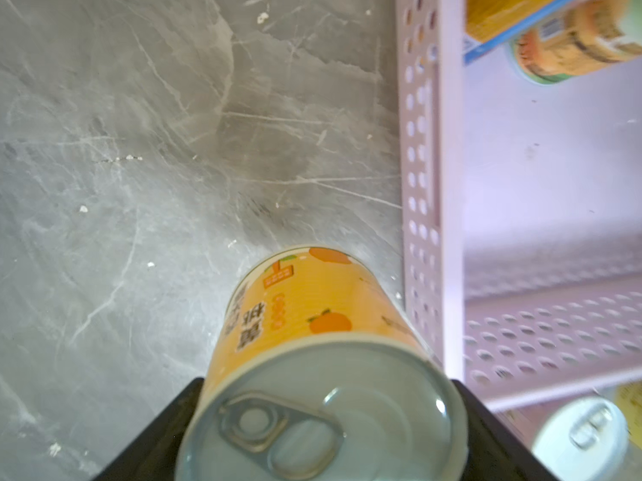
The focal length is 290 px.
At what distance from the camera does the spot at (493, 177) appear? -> 8.6 inches
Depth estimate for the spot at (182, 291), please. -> 7.8 inches
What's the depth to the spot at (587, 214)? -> 9.3 inches
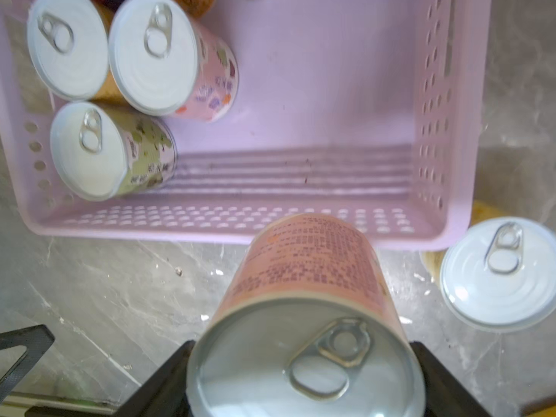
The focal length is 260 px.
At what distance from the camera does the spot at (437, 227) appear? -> 6.0 inches
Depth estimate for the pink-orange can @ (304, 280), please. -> 3.2 inches
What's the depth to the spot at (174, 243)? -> 11.9 inches
